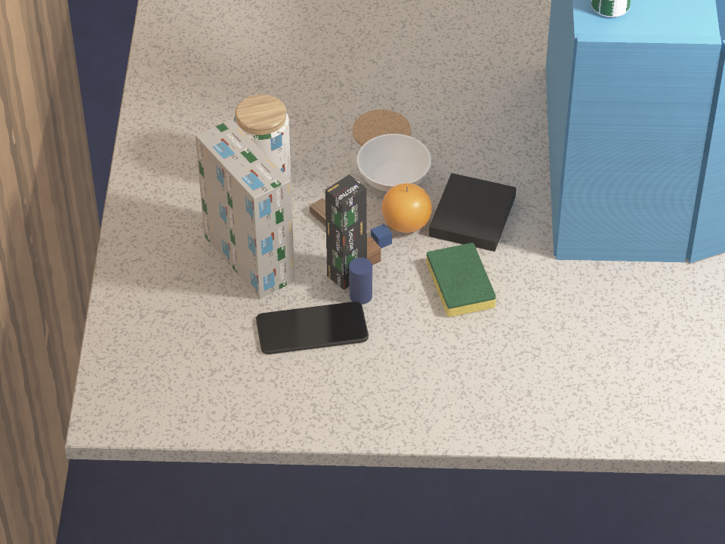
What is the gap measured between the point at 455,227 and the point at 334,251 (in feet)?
0.685

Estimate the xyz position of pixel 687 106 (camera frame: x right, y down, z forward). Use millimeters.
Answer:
(449, -229, 2818)

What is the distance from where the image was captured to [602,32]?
275.0cm

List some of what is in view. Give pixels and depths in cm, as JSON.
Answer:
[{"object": "box", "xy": [246, 208], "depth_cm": 288.8}, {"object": "coaster", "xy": [379, 125], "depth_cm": 324.8}]

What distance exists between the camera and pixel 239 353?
293.6cm

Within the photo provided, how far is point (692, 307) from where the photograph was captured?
299.2 centimetres

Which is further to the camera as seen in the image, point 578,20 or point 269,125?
point 269,125

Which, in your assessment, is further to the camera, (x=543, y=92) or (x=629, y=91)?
(x=543, y=92)

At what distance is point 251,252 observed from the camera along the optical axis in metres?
2.951

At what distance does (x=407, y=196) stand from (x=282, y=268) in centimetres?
22.2

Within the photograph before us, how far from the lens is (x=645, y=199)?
9.701 ft

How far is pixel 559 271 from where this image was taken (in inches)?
119.72

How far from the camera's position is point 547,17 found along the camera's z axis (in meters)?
3.430

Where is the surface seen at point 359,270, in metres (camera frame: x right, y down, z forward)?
(-0.005, -0.003, 2.956)

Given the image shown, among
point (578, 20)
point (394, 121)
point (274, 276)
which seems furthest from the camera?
point (394, 121)

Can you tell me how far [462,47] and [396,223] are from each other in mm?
453

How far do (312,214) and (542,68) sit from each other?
498 millimetres

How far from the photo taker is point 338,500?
3682 millimetres
